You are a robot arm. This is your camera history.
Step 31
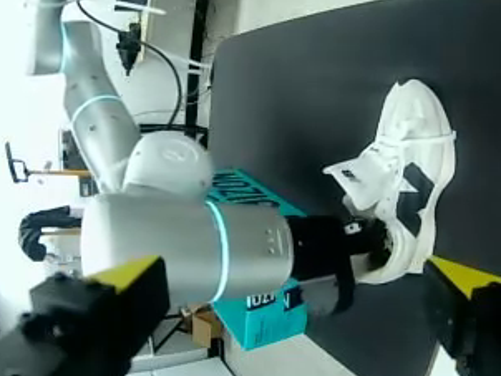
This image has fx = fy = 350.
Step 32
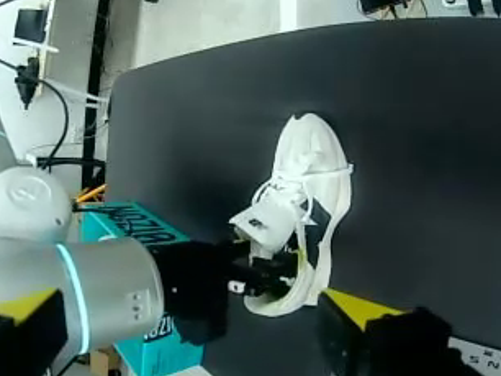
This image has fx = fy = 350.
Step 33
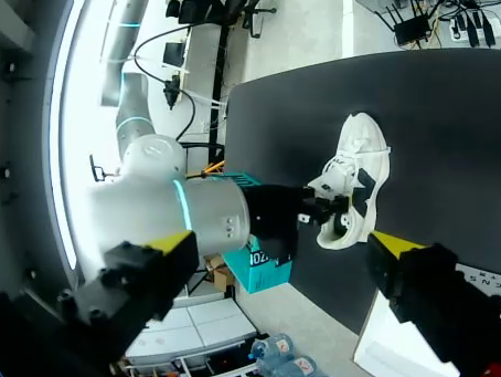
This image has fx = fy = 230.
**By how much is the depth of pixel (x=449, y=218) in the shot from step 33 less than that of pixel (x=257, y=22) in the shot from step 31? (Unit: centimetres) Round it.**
206 centimeters

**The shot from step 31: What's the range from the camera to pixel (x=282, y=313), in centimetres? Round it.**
70 centimeters

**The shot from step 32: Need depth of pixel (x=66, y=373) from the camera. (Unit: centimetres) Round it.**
288 centimeters

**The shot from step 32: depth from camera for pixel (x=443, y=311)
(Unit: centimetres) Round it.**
37 centimeters

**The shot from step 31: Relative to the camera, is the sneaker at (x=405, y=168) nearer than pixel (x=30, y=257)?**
Yes

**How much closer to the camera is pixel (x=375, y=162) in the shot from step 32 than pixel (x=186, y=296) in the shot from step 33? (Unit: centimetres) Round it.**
283 centimeters

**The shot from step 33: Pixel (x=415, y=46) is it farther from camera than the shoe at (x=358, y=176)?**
Yes

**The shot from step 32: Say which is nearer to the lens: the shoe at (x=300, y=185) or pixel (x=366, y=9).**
The shoe at (x=300, y=185)

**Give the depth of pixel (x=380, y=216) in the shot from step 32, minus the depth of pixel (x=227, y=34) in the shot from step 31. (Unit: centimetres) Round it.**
-239 centimeters

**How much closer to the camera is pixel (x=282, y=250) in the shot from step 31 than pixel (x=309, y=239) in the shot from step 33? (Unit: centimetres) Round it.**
33 centimeters

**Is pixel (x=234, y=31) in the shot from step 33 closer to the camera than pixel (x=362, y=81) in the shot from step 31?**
No

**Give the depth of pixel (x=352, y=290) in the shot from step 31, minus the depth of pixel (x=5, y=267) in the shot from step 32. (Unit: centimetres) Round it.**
17 centimeters

